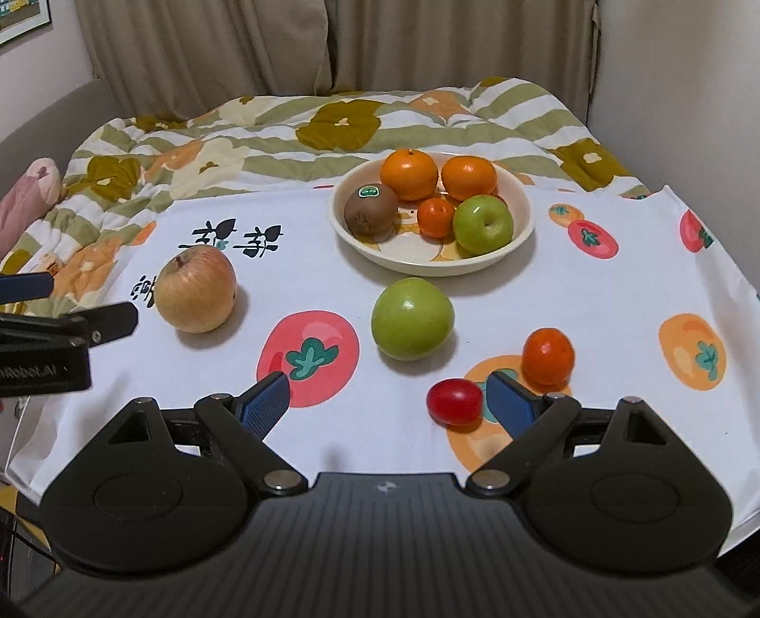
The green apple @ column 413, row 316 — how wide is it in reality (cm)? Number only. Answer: 5.4
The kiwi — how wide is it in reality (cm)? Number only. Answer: 4.9
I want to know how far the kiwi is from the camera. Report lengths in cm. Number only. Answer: 30.6
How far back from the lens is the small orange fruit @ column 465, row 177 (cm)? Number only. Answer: 33.5
